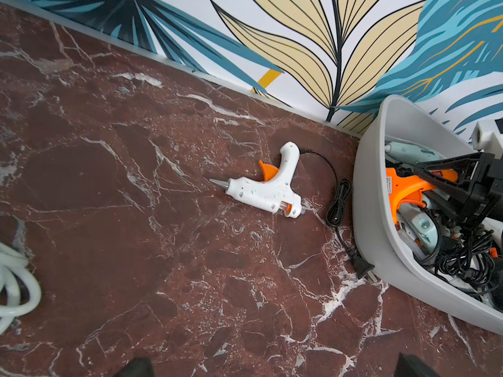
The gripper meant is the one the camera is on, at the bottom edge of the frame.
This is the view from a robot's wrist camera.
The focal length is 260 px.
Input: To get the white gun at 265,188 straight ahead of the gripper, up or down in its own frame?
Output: down
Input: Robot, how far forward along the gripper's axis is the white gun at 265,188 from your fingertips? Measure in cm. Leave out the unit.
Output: 25.2
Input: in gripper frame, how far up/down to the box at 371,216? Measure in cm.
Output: down by 6.5
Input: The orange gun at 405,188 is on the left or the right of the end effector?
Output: right
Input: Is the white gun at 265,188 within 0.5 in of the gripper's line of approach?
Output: No.
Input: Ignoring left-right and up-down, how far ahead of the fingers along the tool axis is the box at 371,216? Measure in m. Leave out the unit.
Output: 0.255
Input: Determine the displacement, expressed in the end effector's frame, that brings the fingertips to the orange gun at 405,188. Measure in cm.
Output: right by 19.8, down by 4.5 and forward by 30.4
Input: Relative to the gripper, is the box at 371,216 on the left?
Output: No.
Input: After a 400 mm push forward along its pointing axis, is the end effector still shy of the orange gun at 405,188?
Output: No.
